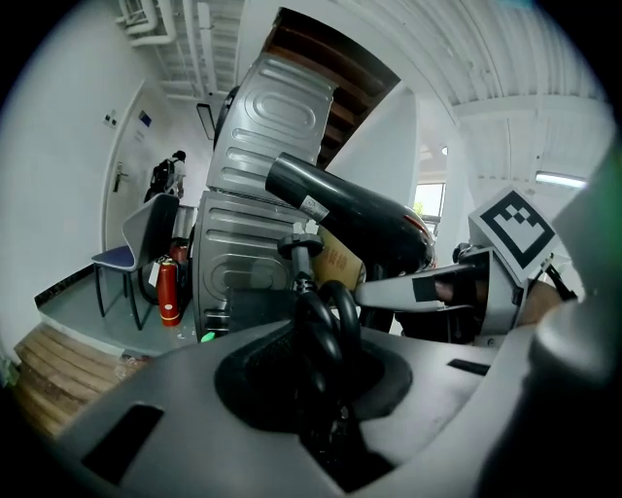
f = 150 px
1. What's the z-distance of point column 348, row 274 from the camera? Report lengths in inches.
28.6 in
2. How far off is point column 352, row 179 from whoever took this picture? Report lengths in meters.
1.568 m
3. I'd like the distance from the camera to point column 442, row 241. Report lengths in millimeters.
1311 mm
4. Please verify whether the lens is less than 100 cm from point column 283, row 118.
Yes
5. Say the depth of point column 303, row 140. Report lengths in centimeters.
62.2 cm
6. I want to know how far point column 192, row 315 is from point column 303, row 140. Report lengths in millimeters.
1289 mm
